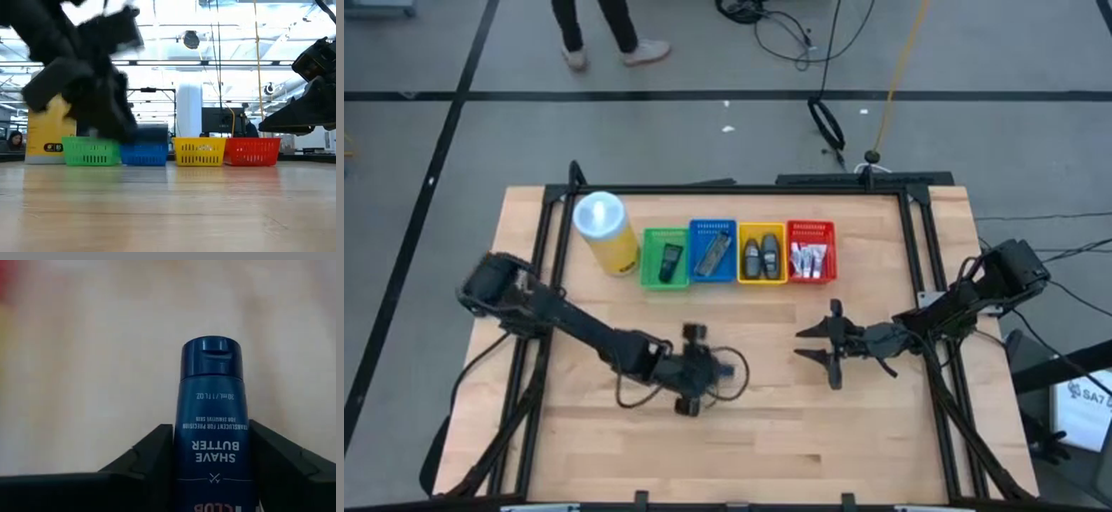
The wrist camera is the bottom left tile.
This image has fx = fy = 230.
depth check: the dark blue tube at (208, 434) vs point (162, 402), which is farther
point (162, 402)
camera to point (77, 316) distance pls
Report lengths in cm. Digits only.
18.9
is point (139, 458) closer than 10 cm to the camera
yes
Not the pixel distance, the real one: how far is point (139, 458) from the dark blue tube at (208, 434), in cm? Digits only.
2.9
